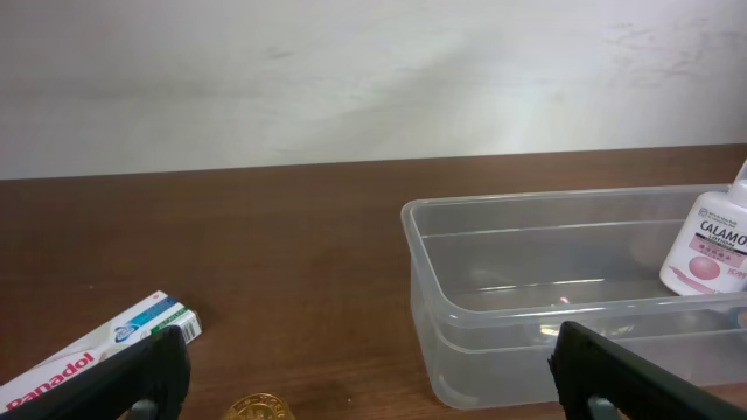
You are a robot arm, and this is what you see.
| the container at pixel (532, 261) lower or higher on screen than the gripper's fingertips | Higher |
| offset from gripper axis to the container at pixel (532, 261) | 5.7 inches right; 4.9 inches down |
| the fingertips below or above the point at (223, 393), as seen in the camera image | Above |
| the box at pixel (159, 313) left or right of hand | Left |
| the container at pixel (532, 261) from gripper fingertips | 11.5 inches |
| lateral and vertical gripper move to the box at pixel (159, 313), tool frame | 6.8 inches left; 5.3 inches down |
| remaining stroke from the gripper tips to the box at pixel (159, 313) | 6.4 inches |
